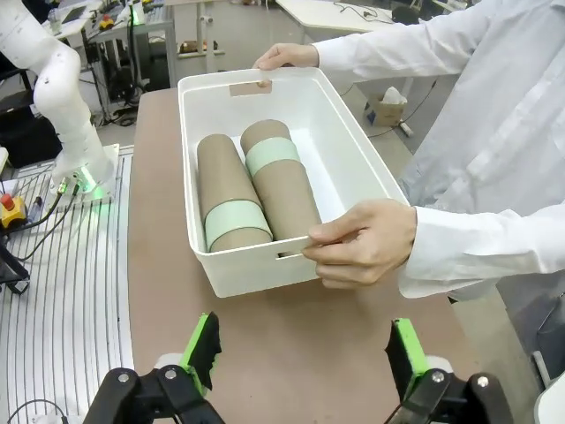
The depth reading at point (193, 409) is 78 mm.
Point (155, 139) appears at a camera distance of 785 mm.
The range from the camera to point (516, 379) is 1260 mm.
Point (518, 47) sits 392 mm from the camera.
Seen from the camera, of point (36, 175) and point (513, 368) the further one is point (513, 368).
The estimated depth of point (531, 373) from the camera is 1274 mm.
